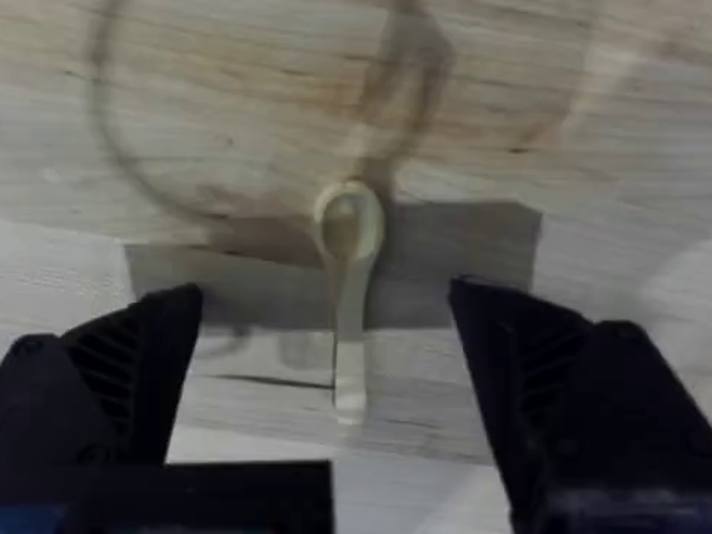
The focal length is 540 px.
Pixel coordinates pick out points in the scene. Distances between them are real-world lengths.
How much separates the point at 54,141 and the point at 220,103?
5.9 centimetres

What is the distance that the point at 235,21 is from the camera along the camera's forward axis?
0.160 meters

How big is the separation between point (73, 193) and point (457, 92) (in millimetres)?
135

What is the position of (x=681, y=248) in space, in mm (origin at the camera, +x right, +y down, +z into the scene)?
(118, -7, 205)

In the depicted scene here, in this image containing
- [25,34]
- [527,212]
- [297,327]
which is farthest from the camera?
[297,327]

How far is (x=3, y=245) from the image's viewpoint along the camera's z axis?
0.637 feet

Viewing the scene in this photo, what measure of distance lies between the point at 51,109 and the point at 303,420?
160 mm

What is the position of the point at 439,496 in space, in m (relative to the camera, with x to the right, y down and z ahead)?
(0.041, 0.112, 0.271)

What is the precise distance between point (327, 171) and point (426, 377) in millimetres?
101

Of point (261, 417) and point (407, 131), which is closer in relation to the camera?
point (407, 131)

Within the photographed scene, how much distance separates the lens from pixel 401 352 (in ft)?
0.740

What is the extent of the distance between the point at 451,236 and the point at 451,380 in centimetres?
6.9

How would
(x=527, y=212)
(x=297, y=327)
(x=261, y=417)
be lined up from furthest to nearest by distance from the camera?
(x=261, y=417), (x=297, y=327), (x=527, y=212)

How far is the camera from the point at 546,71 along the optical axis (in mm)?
171

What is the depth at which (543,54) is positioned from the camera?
0.553 ft

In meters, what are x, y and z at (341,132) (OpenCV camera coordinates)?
(-0.005, -0.044, 0.178)

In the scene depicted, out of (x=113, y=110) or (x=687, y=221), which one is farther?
(x=687, y=221)

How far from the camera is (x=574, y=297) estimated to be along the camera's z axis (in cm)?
21.4

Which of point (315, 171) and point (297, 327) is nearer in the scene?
point (315, 171)

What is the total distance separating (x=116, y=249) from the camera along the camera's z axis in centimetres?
19.7

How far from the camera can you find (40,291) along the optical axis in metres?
0.205

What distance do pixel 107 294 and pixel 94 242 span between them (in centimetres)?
2.3

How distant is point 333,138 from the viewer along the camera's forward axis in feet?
0.587
